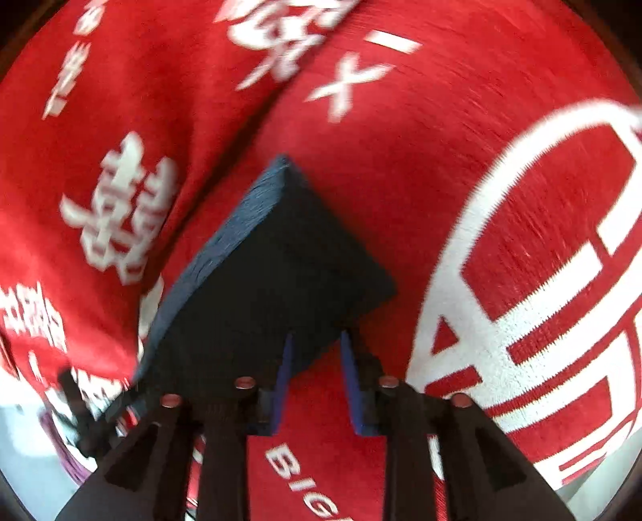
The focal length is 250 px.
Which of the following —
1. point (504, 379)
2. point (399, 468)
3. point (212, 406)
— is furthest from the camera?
point (504, 379)

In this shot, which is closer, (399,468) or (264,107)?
(399,468)

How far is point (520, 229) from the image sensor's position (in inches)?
3.58

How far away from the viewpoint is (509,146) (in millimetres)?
89

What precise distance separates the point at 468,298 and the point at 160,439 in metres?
0.145

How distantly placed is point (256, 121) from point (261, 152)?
1.32 inches

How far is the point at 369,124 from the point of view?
0.463 ft

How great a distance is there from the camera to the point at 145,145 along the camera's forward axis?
0.585 feet

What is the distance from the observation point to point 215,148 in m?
0.201

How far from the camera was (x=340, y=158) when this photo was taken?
0.509 ft

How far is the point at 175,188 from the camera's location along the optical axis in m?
0.224

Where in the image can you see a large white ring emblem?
(502, 281)

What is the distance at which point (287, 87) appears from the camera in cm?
18.6

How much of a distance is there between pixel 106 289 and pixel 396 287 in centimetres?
36.2

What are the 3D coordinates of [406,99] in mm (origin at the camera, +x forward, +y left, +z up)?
(123, -60, 112)

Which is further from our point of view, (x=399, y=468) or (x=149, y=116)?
(x=149, y=116)

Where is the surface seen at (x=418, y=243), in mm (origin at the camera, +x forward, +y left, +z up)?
(128, -57, 15)

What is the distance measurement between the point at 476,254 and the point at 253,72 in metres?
0.219

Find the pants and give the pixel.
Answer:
[281,261]
